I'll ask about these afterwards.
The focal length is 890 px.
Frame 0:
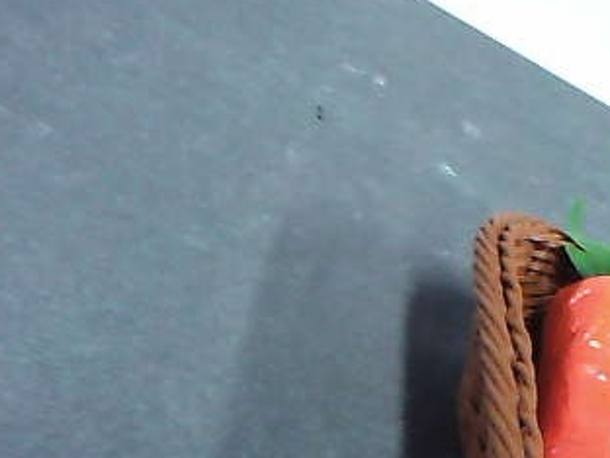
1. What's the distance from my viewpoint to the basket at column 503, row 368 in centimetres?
25.2 cm.
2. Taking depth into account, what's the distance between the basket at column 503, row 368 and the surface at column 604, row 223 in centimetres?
32.1 cm.
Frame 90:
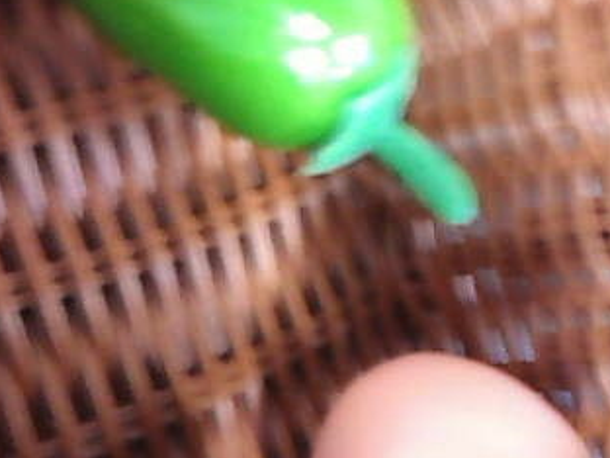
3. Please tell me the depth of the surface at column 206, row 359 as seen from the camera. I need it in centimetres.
13.8 cm.
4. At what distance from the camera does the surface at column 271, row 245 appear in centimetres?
14.3 cm.
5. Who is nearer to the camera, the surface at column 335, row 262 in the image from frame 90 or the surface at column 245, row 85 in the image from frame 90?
The surface at column 245, row 85 in the image from frame 90.
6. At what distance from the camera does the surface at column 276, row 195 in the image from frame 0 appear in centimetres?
39.4 cm.
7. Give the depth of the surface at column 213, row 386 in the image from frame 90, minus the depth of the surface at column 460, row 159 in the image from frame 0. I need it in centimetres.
-37.5 cm.
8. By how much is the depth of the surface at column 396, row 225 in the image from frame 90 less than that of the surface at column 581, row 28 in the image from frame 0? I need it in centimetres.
57.1 cm.
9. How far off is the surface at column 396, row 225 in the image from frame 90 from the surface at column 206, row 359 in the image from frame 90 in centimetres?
3.7 cm.
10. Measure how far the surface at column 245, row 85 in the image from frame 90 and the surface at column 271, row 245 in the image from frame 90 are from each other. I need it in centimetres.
3.8 cm.
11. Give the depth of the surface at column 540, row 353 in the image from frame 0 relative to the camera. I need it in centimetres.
30.5 cm.
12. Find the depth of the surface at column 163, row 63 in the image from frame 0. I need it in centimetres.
43.7 cm.
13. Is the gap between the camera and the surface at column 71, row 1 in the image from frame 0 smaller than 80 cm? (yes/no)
Yes.
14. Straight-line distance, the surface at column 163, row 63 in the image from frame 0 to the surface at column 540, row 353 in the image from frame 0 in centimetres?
23.2 cm.
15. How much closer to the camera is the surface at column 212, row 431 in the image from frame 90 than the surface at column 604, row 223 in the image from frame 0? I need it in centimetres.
40.5 cm.
